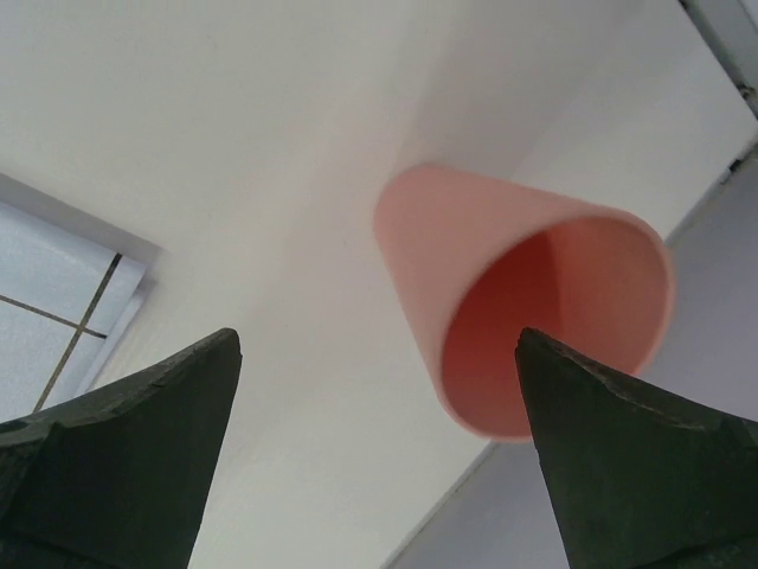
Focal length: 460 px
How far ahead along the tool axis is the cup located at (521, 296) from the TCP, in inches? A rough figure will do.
2 in

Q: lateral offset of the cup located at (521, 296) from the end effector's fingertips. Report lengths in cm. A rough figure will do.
7 cm right

